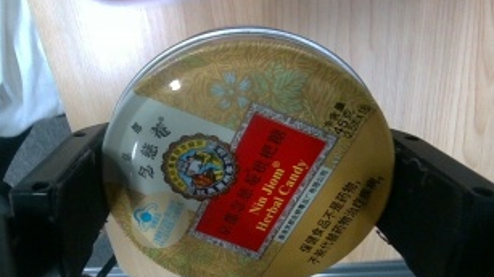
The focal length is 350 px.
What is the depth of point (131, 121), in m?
0.080
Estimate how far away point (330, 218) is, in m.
0.087
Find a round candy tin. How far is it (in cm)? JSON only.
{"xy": [248, 158], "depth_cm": 8.1}
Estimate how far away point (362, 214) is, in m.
0.087
